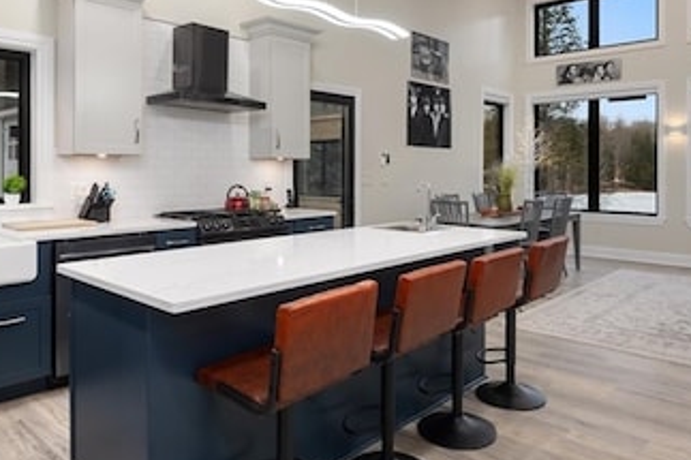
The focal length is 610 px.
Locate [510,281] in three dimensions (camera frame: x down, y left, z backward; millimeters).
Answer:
(236, -800, -2992)

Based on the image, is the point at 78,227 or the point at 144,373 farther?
the point at 78,227

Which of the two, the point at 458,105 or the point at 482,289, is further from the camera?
the point at 458,105

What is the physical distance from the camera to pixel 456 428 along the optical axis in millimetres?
3067

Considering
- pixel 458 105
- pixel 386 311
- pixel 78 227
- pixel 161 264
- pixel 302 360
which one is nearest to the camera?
pixel 302 360

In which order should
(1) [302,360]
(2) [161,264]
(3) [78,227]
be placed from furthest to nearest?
1. (3) [78,227]
2. (2) [161,264]
3. (1) [302,360]

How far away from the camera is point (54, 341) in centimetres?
363

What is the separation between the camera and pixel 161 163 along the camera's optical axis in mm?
4846

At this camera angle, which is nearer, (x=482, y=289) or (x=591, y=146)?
(x=482, y=289)

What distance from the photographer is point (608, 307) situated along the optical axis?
575cm

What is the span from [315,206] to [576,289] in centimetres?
287

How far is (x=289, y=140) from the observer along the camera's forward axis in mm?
5436

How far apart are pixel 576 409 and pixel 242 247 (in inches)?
81.0

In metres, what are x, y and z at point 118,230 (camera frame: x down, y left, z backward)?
(-0.02, 1.45, -3.89)

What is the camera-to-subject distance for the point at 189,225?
14.3 ft

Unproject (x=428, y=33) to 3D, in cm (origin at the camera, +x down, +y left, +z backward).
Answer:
(-249, -105, -742)

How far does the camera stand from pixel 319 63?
20.0 ft

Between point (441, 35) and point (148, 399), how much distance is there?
664 centimetres

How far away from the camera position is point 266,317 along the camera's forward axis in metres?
2.48

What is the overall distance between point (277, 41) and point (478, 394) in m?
3.38

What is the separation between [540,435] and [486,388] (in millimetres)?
540

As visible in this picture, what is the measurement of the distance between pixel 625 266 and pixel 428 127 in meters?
3.18

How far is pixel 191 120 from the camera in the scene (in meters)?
5.01
